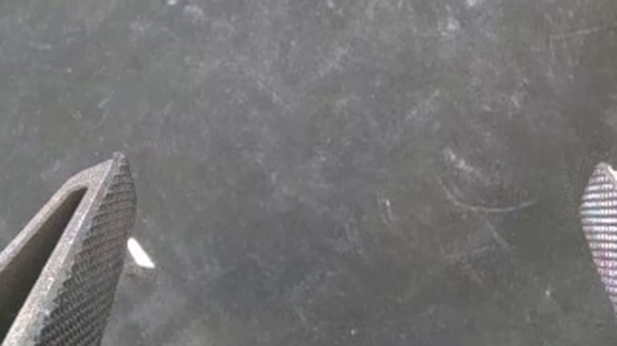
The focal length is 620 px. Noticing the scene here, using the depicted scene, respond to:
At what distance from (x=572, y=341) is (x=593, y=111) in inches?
3.62

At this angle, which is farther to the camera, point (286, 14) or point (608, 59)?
point (286, 14)

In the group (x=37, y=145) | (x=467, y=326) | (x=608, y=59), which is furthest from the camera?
(x=37, y=145)

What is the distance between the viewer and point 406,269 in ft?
0.783

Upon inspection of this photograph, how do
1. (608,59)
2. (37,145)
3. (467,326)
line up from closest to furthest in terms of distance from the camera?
(467,326) < (608,59) < (37,145)

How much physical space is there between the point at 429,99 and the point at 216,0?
0.353 ft

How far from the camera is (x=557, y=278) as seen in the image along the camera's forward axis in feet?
0.755

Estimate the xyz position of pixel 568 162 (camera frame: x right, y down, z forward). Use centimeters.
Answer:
(10.2, -0.4, 24.3)

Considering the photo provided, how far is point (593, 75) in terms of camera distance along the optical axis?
0.253 metres

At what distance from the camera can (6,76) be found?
0.290 m

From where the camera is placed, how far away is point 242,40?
0.279m

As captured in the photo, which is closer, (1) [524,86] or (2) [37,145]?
(1) [524,86]

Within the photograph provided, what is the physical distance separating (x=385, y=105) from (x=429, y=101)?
1.8 centimetres

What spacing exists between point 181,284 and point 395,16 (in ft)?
0.478

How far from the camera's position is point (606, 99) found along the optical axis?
249 mm

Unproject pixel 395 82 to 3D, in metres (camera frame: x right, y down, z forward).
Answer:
(0.037, -0.038, 0.263)

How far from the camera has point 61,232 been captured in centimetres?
10.9

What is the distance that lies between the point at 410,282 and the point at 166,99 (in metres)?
0.132

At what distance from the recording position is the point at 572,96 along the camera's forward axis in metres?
0.251

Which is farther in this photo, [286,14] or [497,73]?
[286,14]

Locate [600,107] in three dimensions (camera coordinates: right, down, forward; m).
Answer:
(0.117, -0.026, 0.248)

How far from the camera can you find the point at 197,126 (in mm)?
269

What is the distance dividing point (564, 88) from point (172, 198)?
168 millimetres
